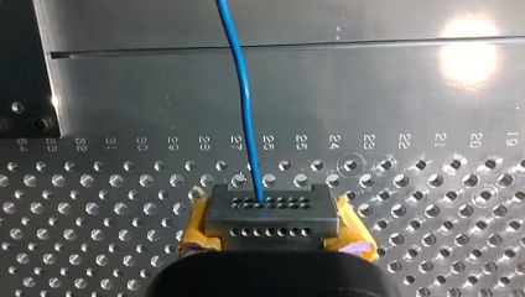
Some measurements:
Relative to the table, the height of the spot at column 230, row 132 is 0.0 centimeters.
